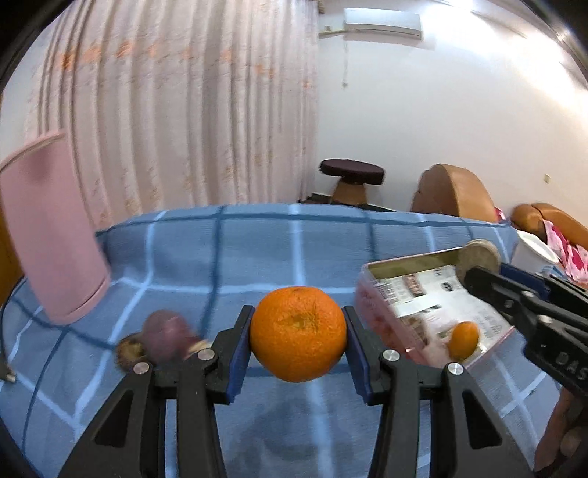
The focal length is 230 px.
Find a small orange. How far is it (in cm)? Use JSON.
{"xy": [298, 327], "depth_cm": 8.8}
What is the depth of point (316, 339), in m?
0.086
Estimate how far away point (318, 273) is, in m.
0.283
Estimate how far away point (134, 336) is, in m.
0.153
